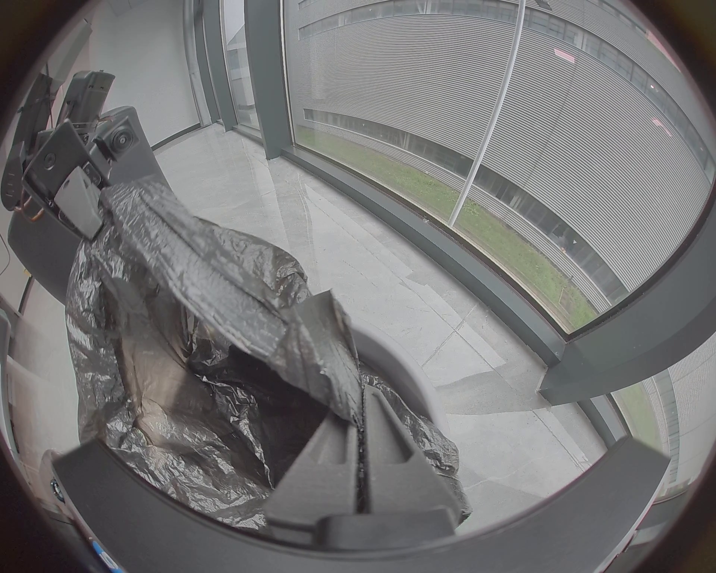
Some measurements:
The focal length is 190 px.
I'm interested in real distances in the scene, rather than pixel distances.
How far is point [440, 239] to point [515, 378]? approx. 0.376 m
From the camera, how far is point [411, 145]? approx. 0.436 m
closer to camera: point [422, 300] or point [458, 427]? point [458, 427]
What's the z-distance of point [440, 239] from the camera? approx. 0.470 m
